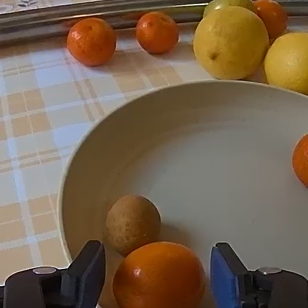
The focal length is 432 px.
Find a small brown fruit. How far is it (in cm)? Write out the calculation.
Pixel: (133, 224)
Opposite edges: (104, 236), (157, 210)
Size in pixels = √((157 - 104)² + (236 - 210)²) = 59 px
Actual size ≈ 2.7 cm
Depth = focal length · actual size / size in pixels = 432 · 2.7 / 59 = 19.8 cm
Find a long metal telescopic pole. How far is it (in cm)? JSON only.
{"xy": [49, 28], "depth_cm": 34.5}
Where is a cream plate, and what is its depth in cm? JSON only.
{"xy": [221, 152], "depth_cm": 25.5}
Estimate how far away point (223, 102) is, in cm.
27.4
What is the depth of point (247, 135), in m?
0.268
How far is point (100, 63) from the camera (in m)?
0.326
